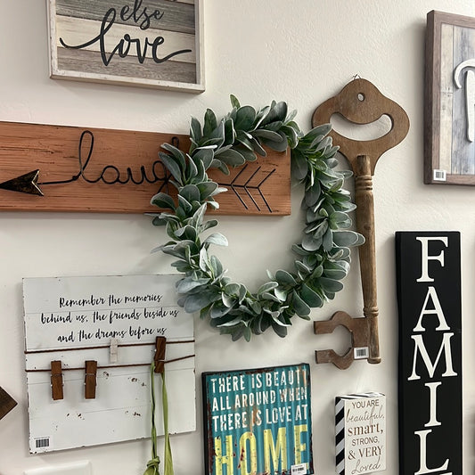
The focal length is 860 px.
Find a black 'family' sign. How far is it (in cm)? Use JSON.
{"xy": [429, 353], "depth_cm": 175.5}
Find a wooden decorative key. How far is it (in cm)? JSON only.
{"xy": [363, 169], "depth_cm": 166.8}
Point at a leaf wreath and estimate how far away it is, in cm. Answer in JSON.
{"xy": [202, 193], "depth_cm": 148.9}
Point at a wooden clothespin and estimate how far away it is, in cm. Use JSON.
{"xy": [56, 380], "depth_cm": 144.4}
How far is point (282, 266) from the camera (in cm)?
163.6
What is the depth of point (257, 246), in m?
1.62
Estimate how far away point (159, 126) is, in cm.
153.9
